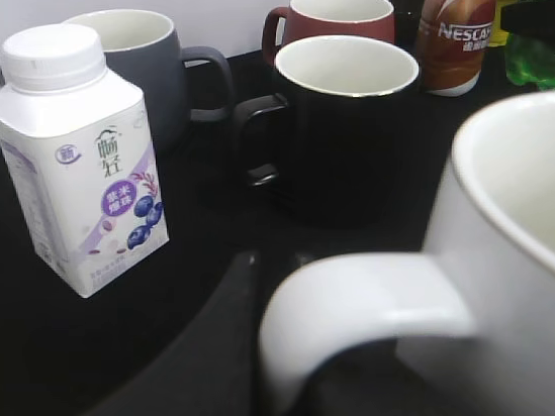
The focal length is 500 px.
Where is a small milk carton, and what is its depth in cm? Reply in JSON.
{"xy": [81, 159], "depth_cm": 20.7}
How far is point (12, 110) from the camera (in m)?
0.203
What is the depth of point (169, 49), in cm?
31.2
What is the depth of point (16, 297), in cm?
23.9
